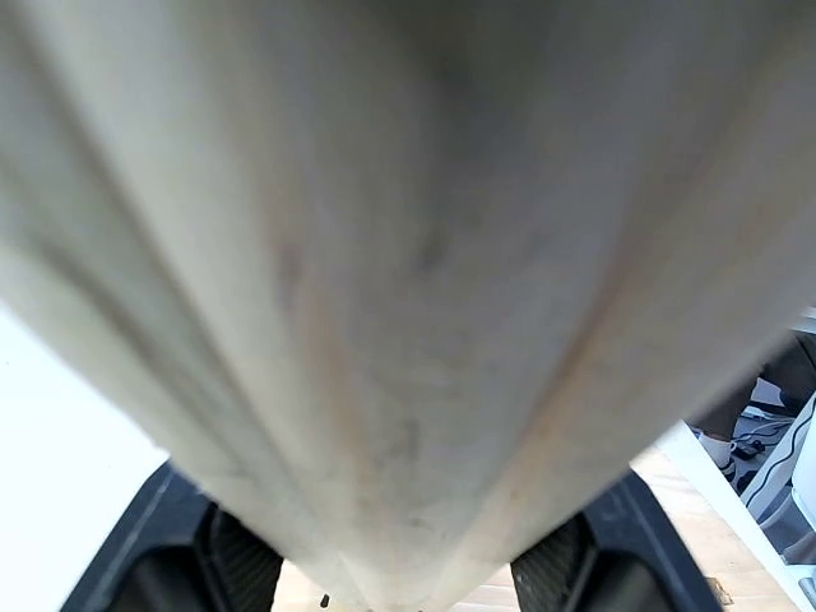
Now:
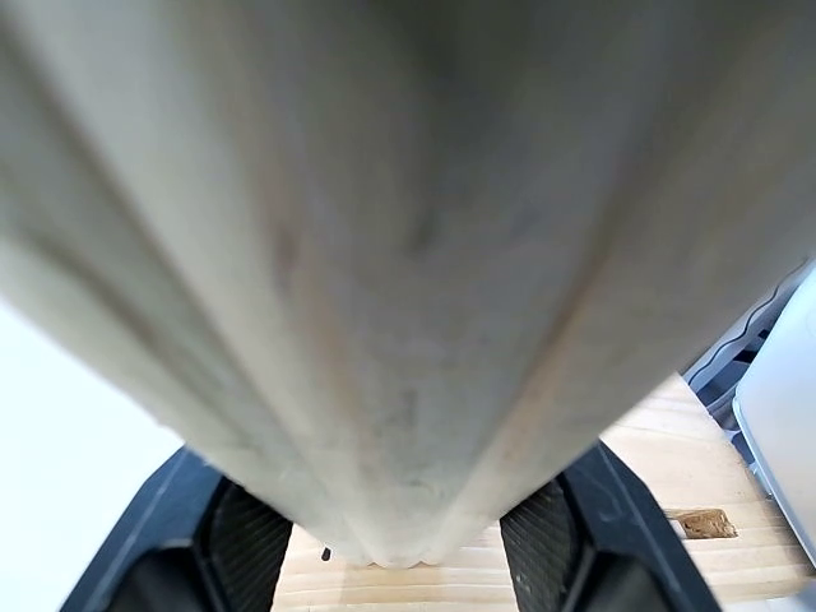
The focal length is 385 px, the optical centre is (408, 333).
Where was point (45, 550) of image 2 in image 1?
out of view
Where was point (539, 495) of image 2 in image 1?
on the gripper
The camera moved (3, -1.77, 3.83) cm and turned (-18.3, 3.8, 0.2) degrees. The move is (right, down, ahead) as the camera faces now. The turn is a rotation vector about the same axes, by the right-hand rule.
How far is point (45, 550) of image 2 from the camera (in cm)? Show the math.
Match in image 1: out of view, so can't triangulate
Estimated depth ~ 13.8 cm
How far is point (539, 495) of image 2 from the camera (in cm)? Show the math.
Match in image 1: it moves with the camera, so can't triangulate
Estimated depth ~ 6.7 cm
